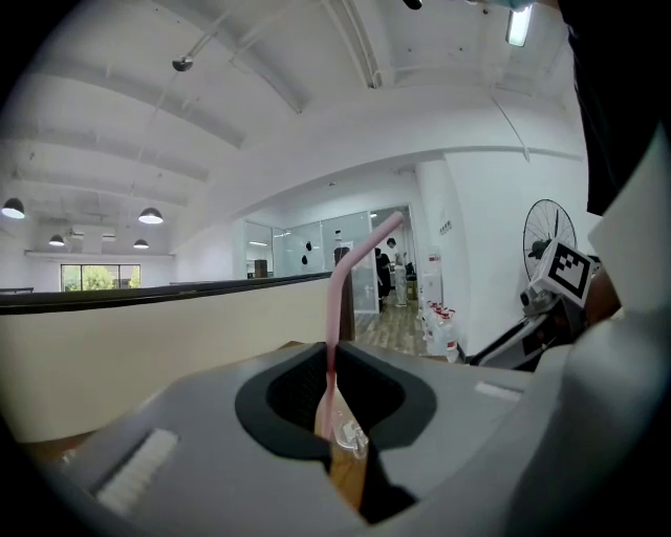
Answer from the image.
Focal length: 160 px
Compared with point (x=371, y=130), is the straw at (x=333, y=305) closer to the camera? yes
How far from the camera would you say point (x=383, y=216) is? about 3.58 m
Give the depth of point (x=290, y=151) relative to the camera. about 1.92 m
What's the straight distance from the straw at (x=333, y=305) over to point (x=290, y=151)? about 2.54 m
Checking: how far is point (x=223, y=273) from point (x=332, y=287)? about 3.58 m
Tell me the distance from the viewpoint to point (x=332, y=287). about 0.10 m
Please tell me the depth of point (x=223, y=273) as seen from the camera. about 2.88 m
